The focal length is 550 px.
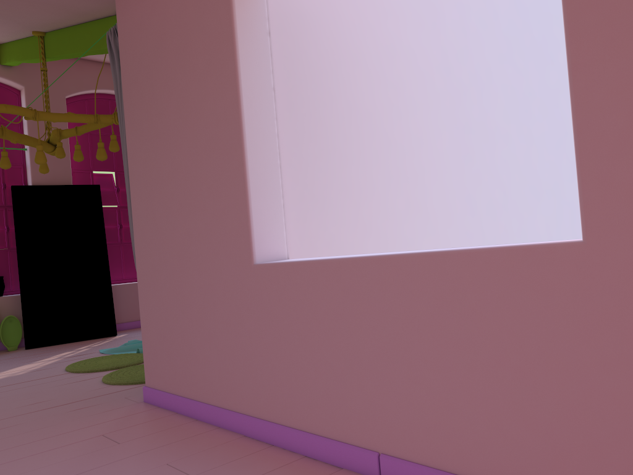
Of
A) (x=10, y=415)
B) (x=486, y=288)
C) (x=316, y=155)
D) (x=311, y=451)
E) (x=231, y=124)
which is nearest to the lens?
(x=486, y=288)

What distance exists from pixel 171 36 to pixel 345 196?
4.75 ft

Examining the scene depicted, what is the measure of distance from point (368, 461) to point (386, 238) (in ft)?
5.62

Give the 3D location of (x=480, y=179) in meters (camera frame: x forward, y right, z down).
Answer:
(4.57, 1.37, -0.54)

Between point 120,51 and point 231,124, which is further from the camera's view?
point 120,51

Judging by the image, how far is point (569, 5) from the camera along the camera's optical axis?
5.34 ft

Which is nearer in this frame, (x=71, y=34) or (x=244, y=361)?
(x=244, y=361)

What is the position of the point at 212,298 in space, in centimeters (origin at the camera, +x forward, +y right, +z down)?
(317, -60, 32)

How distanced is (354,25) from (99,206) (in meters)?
5.62

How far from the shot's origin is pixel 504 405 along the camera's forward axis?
1849mm

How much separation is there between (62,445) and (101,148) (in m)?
3.02

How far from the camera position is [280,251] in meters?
2.99

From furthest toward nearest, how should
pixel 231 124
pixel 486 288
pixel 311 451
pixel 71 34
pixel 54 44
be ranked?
pixel 54 44 > pixel 71 34 > pixel 231 124 > pixel 311 451 > pixel 486 288

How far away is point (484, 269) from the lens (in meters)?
1.88

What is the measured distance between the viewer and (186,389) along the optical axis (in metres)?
3.45

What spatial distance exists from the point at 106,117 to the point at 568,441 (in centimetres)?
490

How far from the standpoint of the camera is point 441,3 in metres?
4.35

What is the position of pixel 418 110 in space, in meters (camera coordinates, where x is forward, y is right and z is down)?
(4.05, 0.76, -0.99)

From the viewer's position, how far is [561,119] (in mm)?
5734

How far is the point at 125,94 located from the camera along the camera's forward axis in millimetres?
3873

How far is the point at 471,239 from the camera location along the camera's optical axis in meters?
4.42

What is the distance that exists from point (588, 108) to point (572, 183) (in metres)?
4.63

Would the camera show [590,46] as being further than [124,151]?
No
